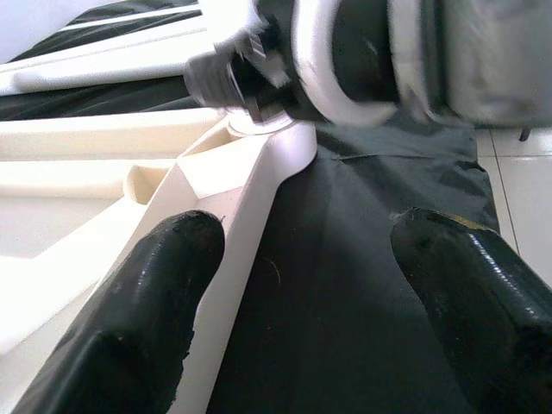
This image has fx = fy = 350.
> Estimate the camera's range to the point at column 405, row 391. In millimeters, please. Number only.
124
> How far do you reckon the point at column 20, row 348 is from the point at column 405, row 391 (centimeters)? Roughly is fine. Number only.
17
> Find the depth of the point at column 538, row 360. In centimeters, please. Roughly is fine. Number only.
6
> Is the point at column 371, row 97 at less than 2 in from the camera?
no
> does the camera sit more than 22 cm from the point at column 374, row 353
no
